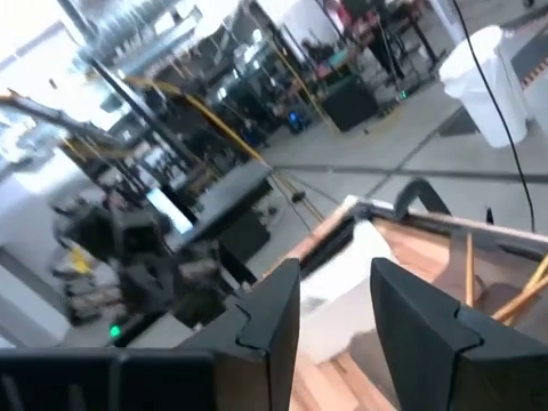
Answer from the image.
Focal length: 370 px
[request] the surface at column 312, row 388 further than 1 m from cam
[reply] no
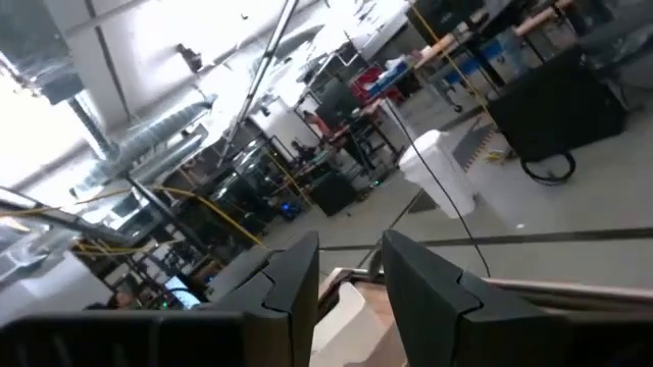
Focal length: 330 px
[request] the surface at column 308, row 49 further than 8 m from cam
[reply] no
